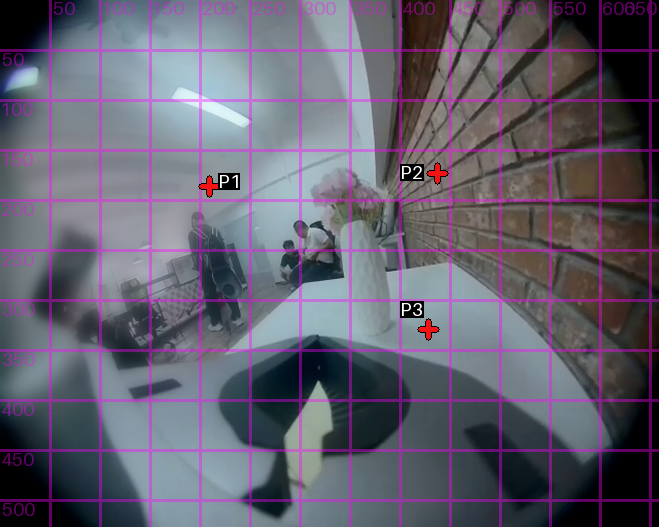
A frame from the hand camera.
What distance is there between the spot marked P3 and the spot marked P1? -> About 469.5 centimetres.
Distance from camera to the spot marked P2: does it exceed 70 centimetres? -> No.
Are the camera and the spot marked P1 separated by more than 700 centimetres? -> No.
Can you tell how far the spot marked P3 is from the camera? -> About 23.1 centimetres.
